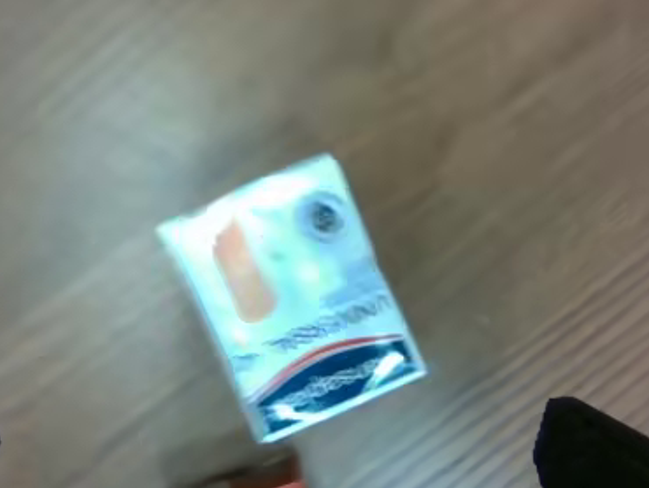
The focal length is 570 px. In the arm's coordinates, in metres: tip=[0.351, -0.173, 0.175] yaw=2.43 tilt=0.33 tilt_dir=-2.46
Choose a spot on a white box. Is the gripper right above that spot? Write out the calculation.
White box: at (290, 294)
Going straight down, the gripper lands at: (238, 265)
Error right in the image ≈ 0.022 m
Error up in the image ≈ -0.012 m
Image right, in the arm's axes = (cos(yaw), sin(yaw)) = (cos(2.43), sin(2.43)) = (-0.757, 0.653)
Image up, in the arm's axes = (-sin(yaw), cos(yaw)) = (-0.653, -0.757)
Move = error right × image right + error up × image up = 0.022 × (-0.757, 0.653) + (-0.012) × (-0.653, -0.757) = (-0.009, 0.023) m
Target = tip + move = (0.351, -0.173) + (-0.009, 0.023) = (0.342, -0.150) m
Distance to move = √((-0.009)² + 0.023²) = 0.025 m
Lined up (within 0.02 m)? 0.025 ≥ 0.02, so no
